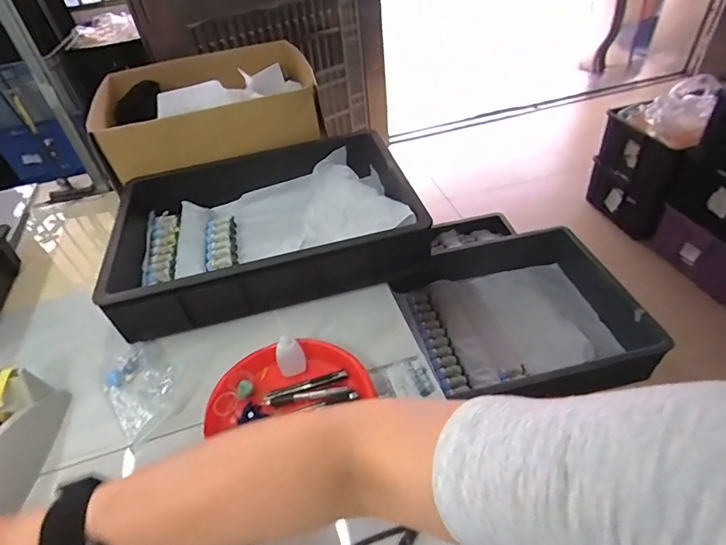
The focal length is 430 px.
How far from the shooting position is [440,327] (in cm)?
102.6

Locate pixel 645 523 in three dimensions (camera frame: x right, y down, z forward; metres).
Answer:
(0.100, 0.088, 0.151)

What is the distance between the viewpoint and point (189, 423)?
0.669 meters

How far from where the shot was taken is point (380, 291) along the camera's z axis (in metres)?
0.809

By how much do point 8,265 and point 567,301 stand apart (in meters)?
1.279

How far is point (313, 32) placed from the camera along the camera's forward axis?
7.337ft

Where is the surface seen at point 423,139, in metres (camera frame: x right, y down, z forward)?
(0.379, -0.836, 2.701)

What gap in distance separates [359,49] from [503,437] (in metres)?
2.395

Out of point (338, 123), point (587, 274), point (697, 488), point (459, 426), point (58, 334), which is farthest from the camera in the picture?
point (338, 123)

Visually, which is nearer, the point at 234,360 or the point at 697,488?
the point at 697,488

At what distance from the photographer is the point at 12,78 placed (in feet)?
5.073

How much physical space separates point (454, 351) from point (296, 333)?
417 millimetres

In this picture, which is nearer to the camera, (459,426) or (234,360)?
(459,426)

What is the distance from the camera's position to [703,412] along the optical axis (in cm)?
15.2

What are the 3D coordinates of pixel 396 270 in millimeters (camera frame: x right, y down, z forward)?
(65, -3, 829)

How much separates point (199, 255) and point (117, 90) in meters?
0.563

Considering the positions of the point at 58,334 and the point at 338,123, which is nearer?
the point at 58,334

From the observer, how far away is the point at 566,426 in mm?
185

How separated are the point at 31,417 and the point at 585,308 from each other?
3.686 ft

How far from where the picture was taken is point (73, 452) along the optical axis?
649 mm

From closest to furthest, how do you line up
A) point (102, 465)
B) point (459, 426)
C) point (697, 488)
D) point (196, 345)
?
1. point (697, 488)
2. point (459, 426)
3. point (102, 465)
4. point (196, 345)

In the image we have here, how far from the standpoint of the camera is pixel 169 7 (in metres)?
1.643

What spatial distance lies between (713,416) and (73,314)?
1034 millimetres
